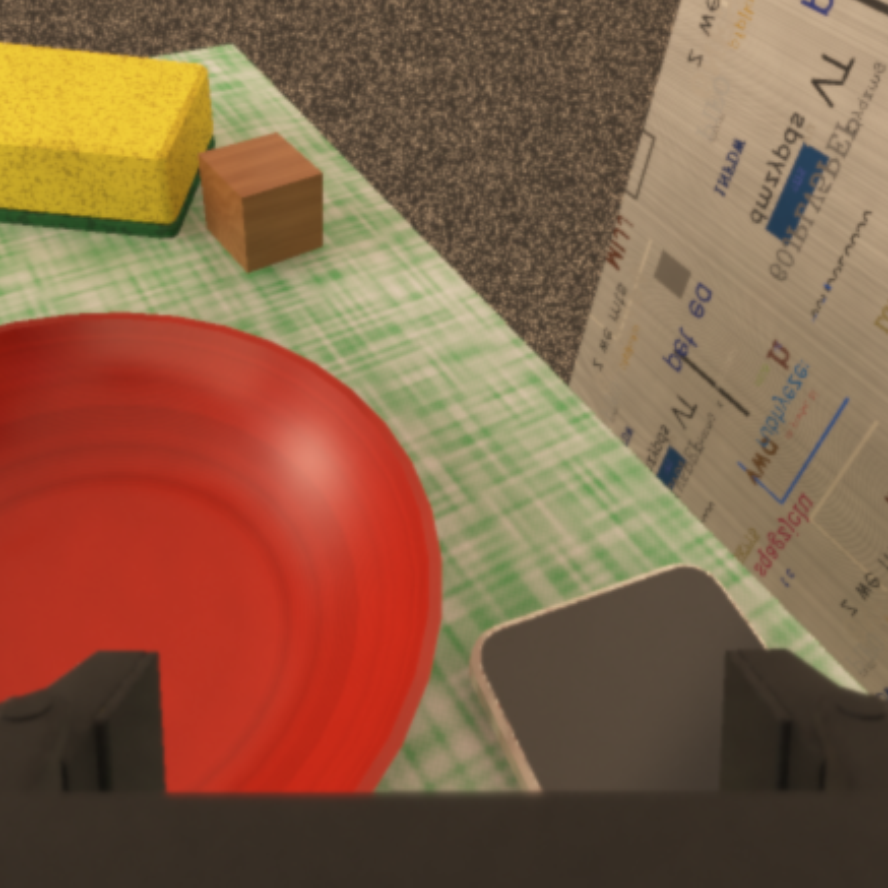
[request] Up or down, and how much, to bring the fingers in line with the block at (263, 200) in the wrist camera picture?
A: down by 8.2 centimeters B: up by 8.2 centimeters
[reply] B: up by 8.2 centimeters
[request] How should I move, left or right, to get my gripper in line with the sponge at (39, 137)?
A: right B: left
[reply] B: left
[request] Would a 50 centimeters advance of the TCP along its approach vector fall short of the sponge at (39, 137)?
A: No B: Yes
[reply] A: No
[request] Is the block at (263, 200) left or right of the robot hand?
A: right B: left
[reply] B: left
